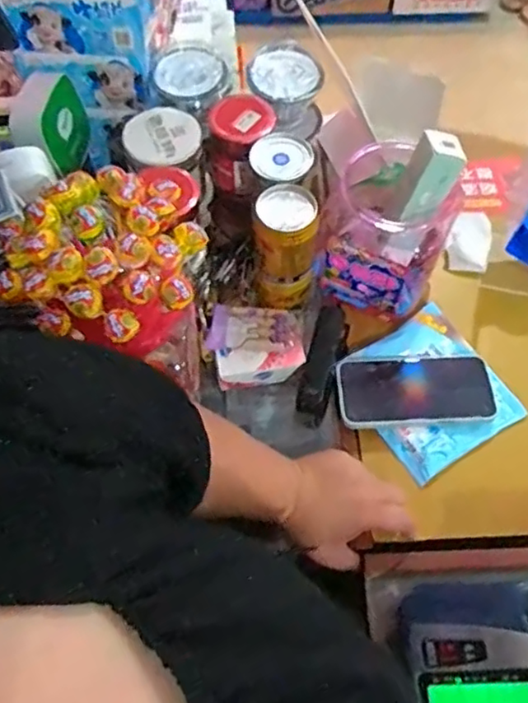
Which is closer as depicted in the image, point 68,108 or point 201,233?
point 201,233

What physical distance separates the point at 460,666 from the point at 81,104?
26.36 inches

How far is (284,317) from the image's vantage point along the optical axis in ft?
2.281

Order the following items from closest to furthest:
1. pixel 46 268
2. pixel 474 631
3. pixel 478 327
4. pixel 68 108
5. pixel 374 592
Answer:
1. pixel 46 268
2. pixel 474 631
3. pixel 374 592
4. pixel 68 108
5. pixel 478 327

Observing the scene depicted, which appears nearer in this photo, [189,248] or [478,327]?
[189,248]

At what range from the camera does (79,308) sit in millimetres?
447

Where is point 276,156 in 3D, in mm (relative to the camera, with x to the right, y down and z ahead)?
(13, -200, 638)

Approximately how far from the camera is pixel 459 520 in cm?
63.1

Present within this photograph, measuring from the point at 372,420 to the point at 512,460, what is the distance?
0.157 meters

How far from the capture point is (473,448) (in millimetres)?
669

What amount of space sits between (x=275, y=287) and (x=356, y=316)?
0.110m

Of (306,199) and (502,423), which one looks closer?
(306,199)

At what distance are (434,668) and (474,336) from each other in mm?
371

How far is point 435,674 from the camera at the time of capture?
531 millimetres

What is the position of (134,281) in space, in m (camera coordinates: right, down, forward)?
(-0.094, -0.051, 0.450)

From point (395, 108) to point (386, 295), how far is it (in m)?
0.266

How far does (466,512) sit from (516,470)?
77mm

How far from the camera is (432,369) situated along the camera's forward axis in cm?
68.7

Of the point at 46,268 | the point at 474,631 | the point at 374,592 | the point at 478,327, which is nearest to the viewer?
the point at 46,268

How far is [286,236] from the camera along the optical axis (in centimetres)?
60.4

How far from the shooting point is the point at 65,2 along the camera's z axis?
0.605m

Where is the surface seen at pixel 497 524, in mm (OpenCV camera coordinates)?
(236, 175, 631)

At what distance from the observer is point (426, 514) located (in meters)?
0.628
